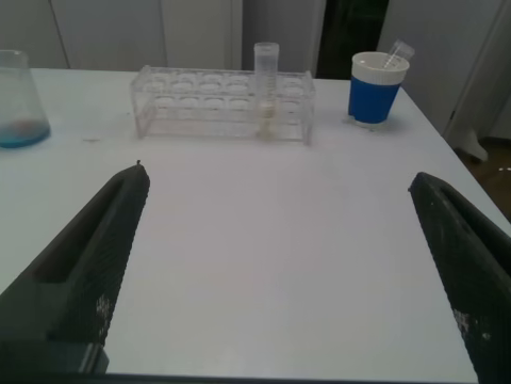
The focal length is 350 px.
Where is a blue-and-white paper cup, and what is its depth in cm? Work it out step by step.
Pixel: (375, 81)
Endpoints: (375, 124), (381, 53)
Span in pixels = sqrt((381 - 375)^2 + (124 - 53)^2) = 71 px
Real span: about 10.4 cm
Distance from the camera = focal length * real span / span in pixels = 350 * 10.4 / 71 = 51.3 cm
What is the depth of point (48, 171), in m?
0.415
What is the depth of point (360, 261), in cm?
32.0
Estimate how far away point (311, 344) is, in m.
0.259
